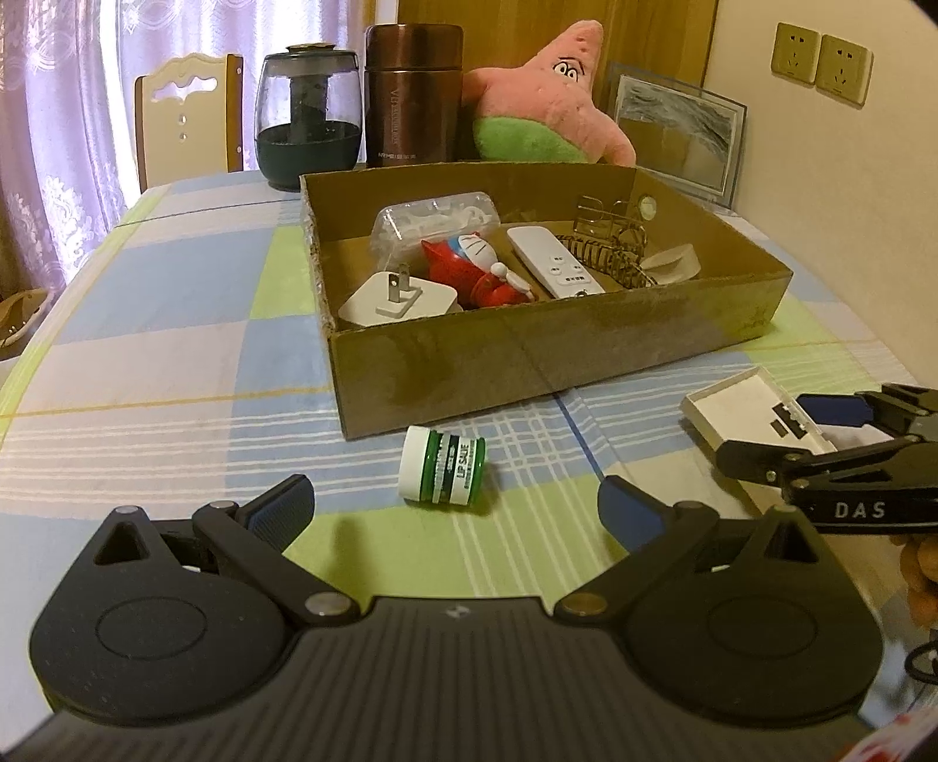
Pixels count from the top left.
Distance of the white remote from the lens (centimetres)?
32.5

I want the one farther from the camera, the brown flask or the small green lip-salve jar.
brown flask

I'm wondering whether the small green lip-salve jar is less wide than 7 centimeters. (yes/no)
yes

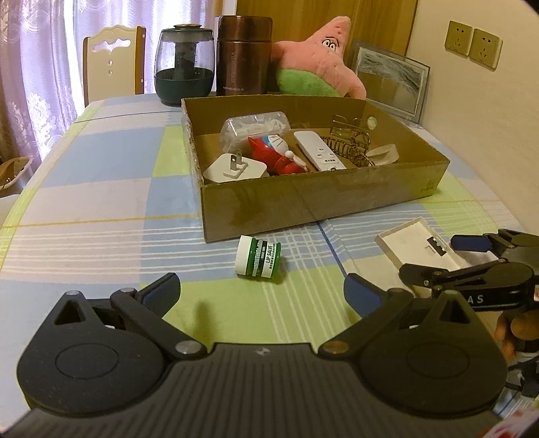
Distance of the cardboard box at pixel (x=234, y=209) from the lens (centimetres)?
20.1

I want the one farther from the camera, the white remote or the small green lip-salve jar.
white remote

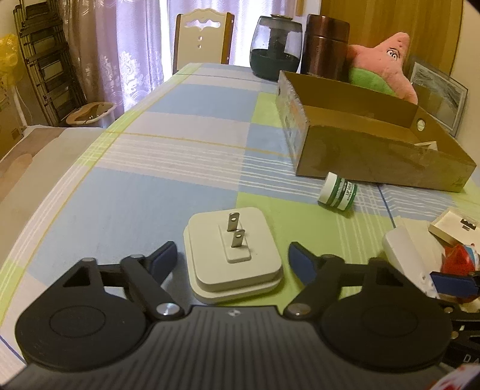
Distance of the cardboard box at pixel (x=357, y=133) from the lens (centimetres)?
19.3

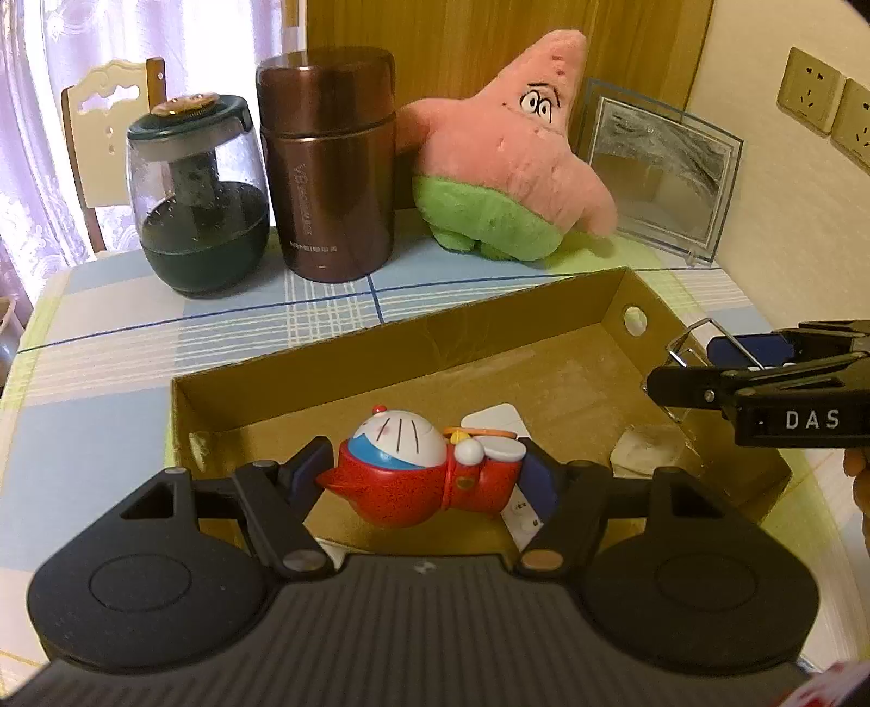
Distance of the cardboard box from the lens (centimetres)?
31.1

